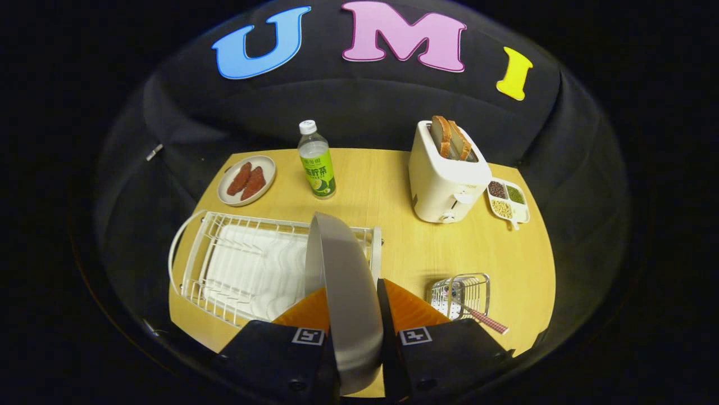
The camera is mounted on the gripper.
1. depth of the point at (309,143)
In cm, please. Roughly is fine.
30
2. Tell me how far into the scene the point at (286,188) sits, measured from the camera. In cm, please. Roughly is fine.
45
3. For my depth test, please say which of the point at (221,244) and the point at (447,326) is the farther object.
point at (221,244)
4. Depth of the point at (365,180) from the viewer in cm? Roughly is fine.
47
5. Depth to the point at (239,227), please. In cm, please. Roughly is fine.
37
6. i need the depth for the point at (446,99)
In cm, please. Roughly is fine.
41
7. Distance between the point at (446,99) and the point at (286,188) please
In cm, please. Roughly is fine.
54
